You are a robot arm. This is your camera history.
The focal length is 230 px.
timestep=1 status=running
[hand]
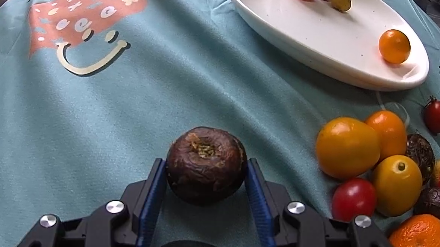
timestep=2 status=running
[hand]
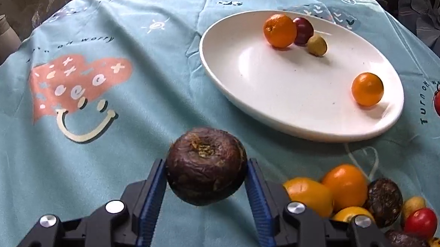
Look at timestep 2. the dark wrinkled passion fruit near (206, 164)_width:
4.0 cm
